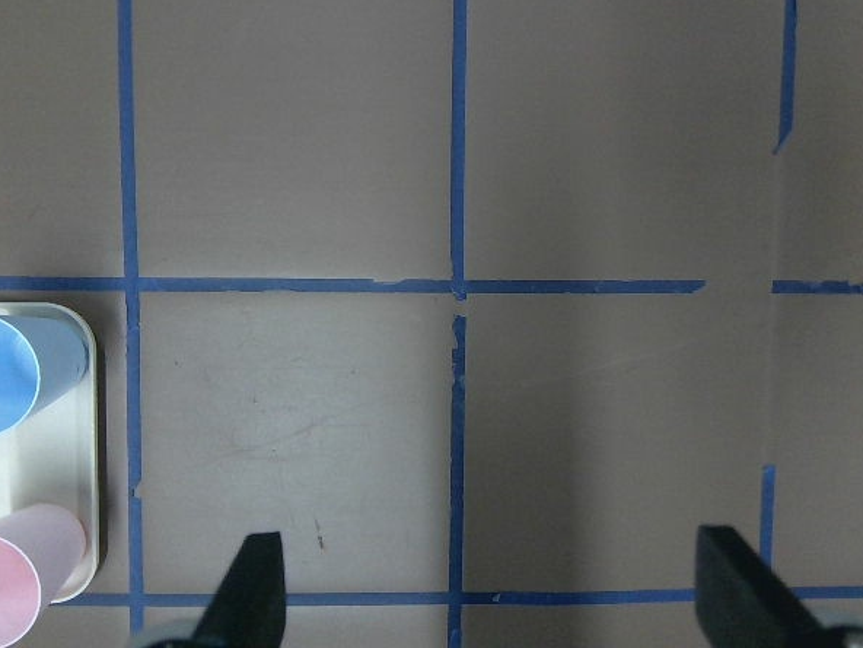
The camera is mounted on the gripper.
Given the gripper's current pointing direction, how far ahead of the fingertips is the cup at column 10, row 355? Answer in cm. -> 31.9 centimeters
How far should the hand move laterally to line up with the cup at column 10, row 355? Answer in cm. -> 31.7 centimeters left
